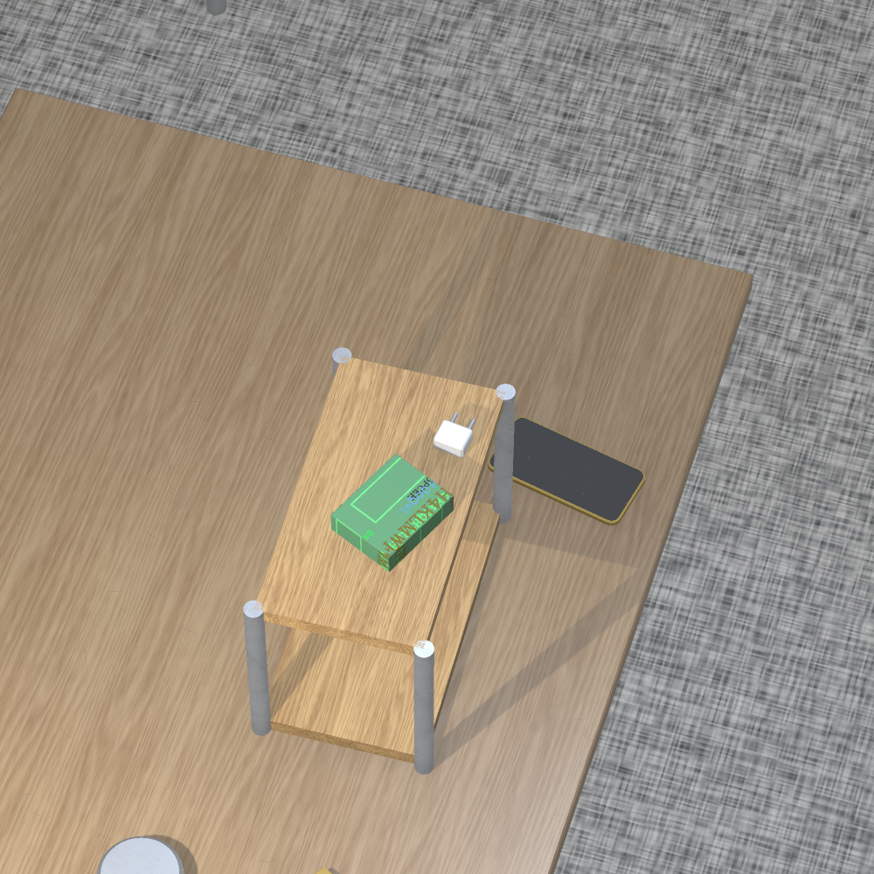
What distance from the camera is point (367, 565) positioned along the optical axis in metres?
3.768

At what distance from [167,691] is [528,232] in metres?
0.697

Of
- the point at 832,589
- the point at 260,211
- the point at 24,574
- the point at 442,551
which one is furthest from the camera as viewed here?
the point at 832,589

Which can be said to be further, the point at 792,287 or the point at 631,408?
the point at 792,287

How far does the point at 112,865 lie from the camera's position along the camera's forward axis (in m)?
3.799

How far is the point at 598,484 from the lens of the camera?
13.401 ft

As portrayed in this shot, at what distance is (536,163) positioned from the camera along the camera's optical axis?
528.1 centimetres

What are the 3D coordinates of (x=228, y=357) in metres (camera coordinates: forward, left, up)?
(4.186, 0.225, 0.085)

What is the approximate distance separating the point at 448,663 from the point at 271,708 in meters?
0.187

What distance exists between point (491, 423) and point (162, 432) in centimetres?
43.9

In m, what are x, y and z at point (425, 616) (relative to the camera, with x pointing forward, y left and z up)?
(3.735, 0.011, -0.173)

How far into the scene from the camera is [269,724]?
12.842ft

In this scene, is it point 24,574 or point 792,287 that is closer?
point 24,574

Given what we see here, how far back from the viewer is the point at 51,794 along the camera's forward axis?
388.4 centimetres

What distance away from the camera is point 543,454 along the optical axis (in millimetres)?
4106

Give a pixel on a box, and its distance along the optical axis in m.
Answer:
(391, 512), 3.769 m

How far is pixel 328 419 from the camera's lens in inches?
152.15

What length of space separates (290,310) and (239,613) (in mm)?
389
